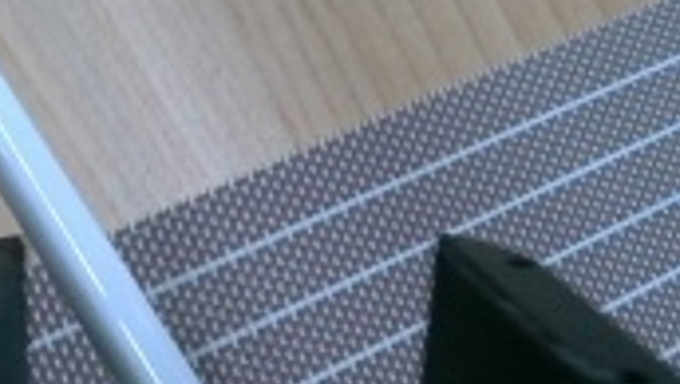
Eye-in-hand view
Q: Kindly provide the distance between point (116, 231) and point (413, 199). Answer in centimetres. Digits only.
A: 5.6
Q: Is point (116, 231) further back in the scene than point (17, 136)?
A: Yes
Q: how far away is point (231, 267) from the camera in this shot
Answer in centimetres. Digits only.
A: 15.1
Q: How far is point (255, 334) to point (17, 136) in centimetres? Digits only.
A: 7.7
